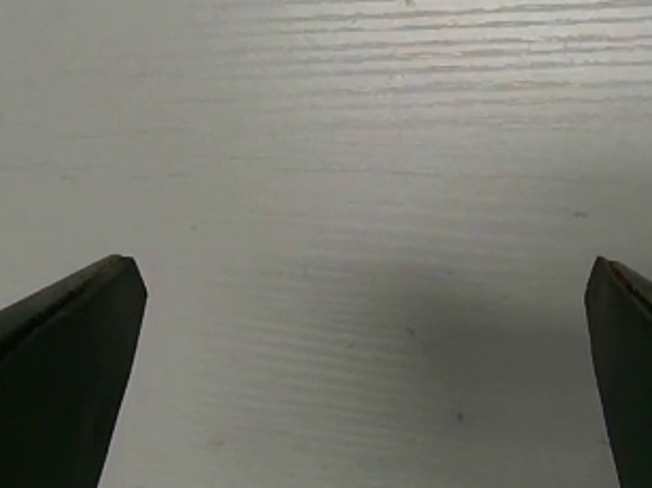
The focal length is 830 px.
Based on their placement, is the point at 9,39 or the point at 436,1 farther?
the point at 9,39

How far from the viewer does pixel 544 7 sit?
215mm

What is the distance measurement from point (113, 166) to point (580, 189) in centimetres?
14.1

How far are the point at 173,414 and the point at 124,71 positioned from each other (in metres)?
0.11

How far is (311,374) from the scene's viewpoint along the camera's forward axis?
9.98 inches

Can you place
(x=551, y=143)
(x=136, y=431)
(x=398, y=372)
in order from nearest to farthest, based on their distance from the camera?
(x=551, y=143)
(x=398, y=372)
(x=136, y=431)

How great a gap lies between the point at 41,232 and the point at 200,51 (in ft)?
0.26

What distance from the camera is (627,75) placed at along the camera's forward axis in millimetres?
212

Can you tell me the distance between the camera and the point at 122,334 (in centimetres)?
14.5

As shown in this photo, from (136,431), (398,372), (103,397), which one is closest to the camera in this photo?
(103,397)

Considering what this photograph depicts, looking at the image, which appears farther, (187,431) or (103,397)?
(187,431)

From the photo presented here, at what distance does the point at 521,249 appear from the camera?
0.23 m

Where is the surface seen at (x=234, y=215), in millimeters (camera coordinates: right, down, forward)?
(-27, -9, 253)

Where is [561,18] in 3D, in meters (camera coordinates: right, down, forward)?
(0.063, -0.060, 0.214)

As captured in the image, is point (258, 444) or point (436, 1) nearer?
point (436, 1)

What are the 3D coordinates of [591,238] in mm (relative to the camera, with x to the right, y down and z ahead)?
(72, -1, 221)

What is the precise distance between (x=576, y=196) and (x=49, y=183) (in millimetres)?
163

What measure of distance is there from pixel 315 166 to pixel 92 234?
77mm

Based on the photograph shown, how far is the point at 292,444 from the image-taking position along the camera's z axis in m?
0.26

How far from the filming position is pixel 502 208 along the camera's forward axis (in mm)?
228

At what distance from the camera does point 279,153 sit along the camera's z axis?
24.5 centimetres

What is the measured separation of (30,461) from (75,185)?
0.17 metres

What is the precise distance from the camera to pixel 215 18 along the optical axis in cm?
24.5
